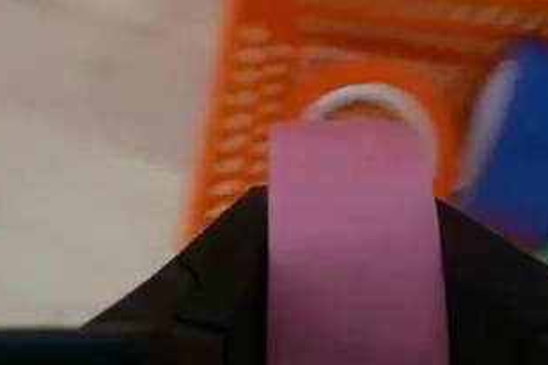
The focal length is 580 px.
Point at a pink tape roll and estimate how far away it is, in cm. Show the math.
Position in the image: (355, 277)
Edges: (268, 279), (442, 279)
Apparent span = 442 - 268 = 174 px
True span ≈ 2.4 cm
Distance = focal length × true span / apparent span = 580 × 2.4 / 174 = 8.0 cm
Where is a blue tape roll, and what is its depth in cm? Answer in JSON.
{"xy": [541, 137], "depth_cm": 14.9}
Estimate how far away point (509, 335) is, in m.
0.06
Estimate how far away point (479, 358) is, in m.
0.07
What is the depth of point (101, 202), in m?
0.23
